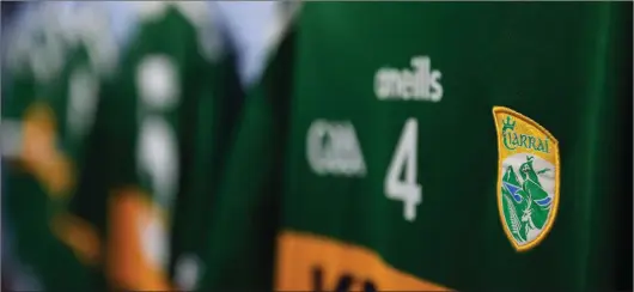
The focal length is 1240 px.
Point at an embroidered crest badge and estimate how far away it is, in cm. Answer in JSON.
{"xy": [525, 177], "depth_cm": 77.9}
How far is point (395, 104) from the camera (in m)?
0.921
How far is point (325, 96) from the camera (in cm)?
98.8
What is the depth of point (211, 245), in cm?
110.5
